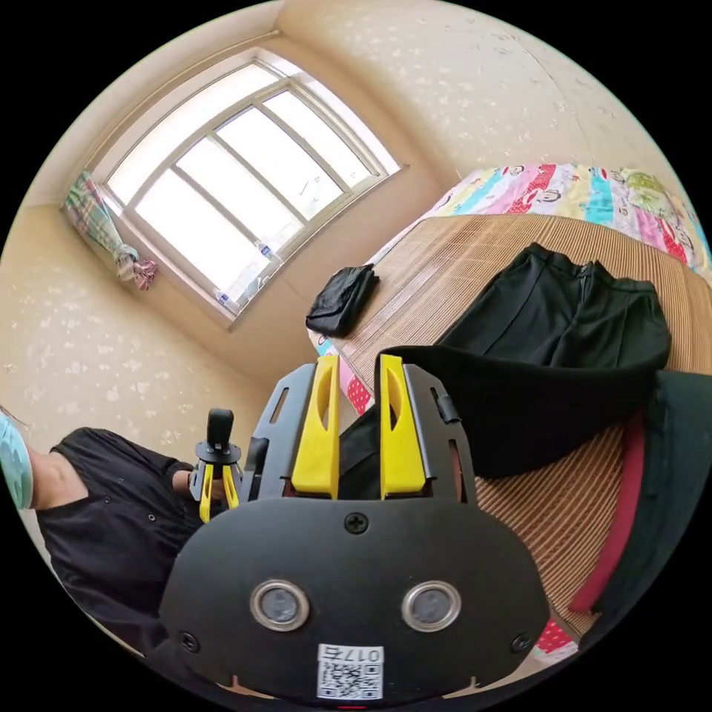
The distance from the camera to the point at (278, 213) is 117.0 cm.
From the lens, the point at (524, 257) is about 34.6 cm away.
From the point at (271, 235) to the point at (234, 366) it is 96.6 cm.
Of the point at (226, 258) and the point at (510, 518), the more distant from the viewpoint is the point at (226, 258).
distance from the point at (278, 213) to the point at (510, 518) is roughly 175.7 cm
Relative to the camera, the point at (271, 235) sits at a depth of 121.4 cm.
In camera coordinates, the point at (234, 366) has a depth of 136.6 cm.
